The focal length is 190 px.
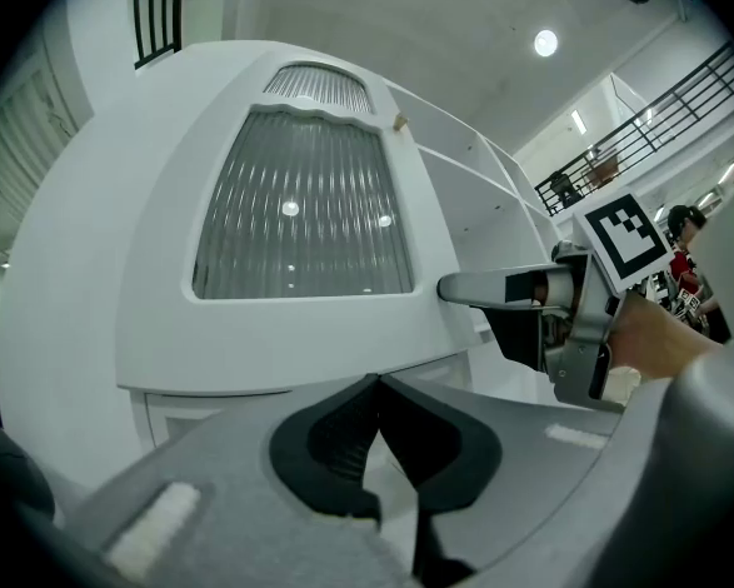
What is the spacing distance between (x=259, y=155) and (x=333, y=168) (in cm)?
7.9

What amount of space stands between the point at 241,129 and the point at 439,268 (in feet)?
0.882

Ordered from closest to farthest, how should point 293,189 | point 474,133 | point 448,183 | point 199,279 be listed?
1. point 199,279
2. point 293,189
3. point 448,183
4. point 474,133

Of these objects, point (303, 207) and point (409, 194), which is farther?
point (409, 194)

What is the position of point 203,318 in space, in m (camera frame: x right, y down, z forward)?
(-0.124, 0.020, 0.118)

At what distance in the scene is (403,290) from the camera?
0.548 ft

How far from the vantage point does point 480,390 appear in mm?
470

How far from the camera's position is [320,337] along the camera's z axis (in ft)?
0.455

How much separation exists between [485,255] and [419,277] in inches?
19.37

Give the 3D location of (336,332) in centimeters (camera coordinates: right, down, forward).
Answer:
(-2.3, 2.9, 14.2)

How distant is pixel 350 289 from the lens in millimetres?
158

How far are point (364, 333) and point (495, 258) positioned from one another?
537 millimetres

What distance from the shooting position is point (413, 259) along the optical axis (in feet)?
0.573

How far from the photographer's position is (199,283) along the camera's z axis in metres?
0.123

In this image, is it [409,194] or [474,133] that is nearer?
[409,194]

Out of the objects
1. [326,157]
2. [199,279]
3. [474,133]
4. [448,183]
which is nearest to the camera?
[199,279]

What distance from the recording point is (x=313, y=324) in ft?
0.454

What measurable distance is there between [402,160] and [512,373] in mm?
755

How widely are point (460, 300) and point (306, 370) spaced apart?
14.0 centimetres

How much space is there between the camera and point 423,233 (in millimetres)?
182

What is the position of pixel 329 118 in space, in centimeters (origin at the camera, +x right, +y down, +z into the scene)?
(-5.3, -23.3, 19.2)

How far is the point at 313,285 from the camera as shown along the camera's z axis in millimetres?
151
